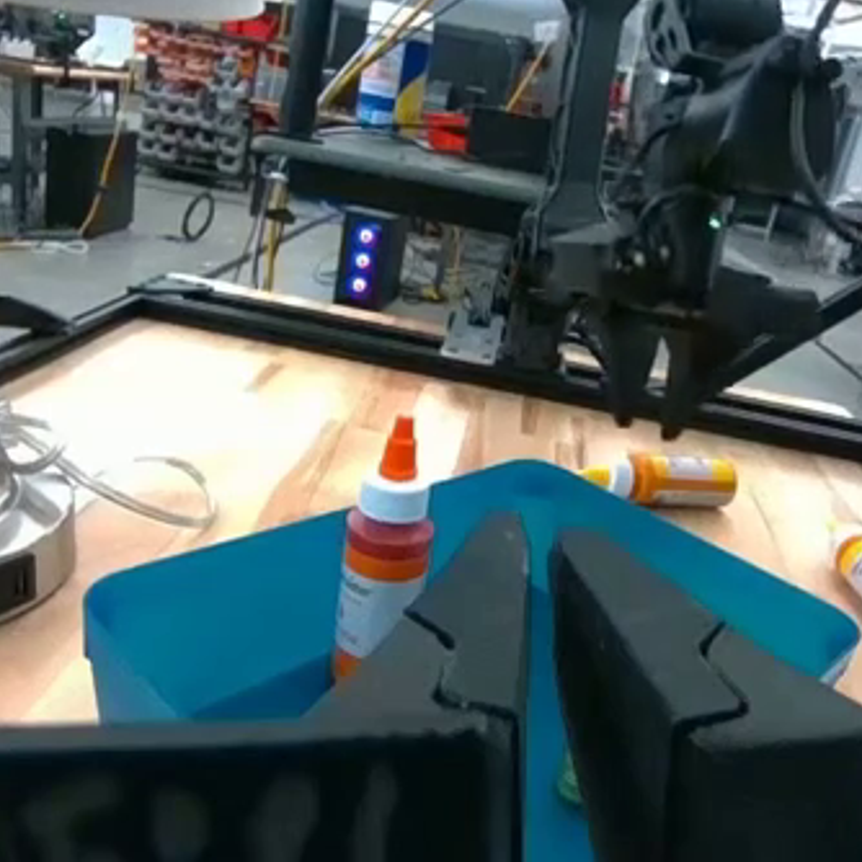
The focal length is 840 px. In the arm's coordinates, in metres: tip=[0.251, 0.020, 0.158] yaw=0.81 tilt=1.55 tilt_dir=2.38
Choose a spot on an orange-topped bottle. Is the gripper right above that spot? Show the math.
Orange-topped bottle: pixel (393, 530)
Spot straight below the gripper: below the image
Gap right in the image ≈ -0.022 m
Gap up in the image ≈ 0.185 m
Image right, in the arm's axes = (cos(yaw), sin(yaw)) = (cos(0.81), sin(0.81)) = (0.689, 0.724)
Image up, in the arm's axes = (-sin(yaw), cos(yaw)) = (-0.724, 0.689)
Move = gap right · image right + gap up · image up = -0.022 · (0.689, 0.724) + 0.185 · (-0.724, 0.689) = (-0.149, 0.112) m
Target = tip + move = (0.251, 0.020) + (-0.149, 0.112) = (0.102, 0.132) m
Distance to move = √((-0.149)² + 0.112²) = 0.186 m
Lined up (within 0.02 m)? 0.186 ≥ 0.02, so no
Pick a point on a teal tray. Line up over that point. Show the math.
Teal tray: pixel (210, 620)
Spot straight below the gripper: below the image
Gap right in the image ≈ -0.087 m
Gap up in the image ≈ 0.187 m
Image right, in the arm's axes = (cos(yaw), sin(yaw)) = (cos(0.81), sin(0.81)) = (0.689, 0.724)
Image up, in the arm's axes = (-sin(yaw), cos(yaw)) = (-0.724, 0.689)
Move = gap right · image right + gap up · image up = -0.087 · (0.689, 0.724) + 0.187 · (-0.724, 0.689) = (-0.195, 0.066) m
Target = tip + move = (0.251, 0.020) + (-0.195, 0.066) = (0.056, 0.086) m
Distance to move = √((-0.195)² + 0.066²) = 0.206 m
Lined up to begin with (within 0.02 m)? 0.206 ≥ 0.02, so no
